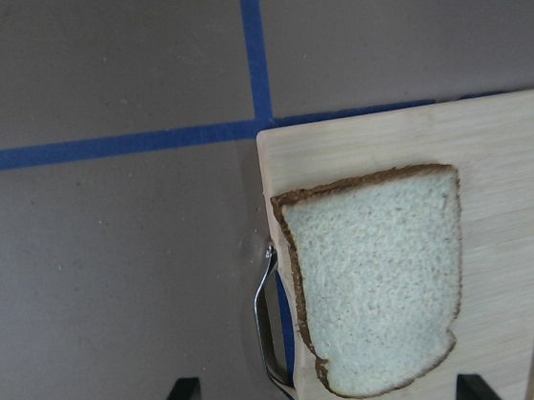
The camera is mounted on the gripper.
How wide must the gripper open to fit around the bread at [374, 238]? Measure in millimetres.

Approximately 103 mm

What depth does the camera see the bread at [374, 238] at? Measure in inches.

Approximately 10.0 in

